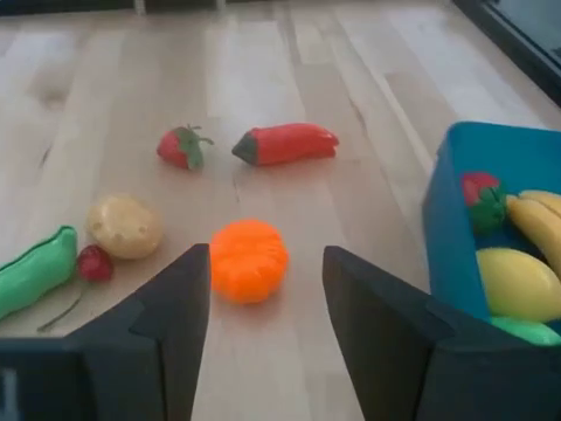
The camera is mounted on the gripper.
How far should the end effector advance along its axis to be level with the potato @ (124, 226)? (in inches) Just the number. 5.0
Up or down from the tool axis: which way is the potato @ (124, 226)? down
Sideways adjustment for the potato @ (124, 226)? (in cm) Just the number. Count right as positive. -7.8
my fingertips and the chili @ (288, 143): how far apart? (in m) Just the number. 0.211
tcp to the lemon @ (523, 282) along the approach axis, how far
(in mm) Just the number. 80
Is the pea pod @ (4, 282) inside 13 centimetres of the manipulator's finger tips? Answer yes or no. No
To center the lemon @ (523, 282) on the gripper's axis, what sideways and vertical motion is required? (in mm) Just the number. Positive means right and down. (149, 54)
